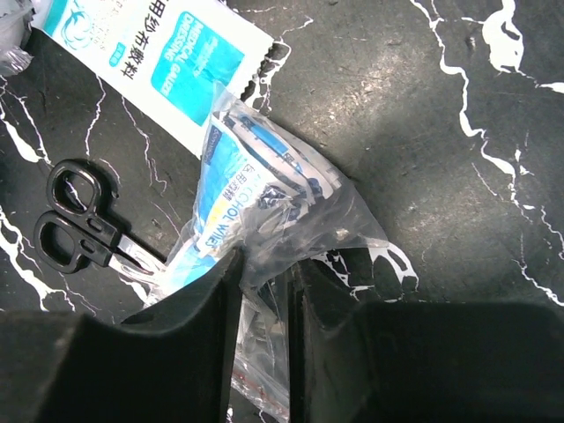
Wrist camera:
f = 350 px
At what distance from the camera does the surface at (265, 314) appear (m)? 0.159 m
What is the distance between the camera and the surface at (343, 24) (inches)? 5.2 in
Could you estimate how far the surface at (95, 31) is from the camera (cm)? 15.5 cm
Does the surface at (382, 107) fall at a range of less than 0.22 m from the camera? Yes
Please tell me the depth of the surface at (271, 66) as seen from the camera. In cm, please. 14.1 cm
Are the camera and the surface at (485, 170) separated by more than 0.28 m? No
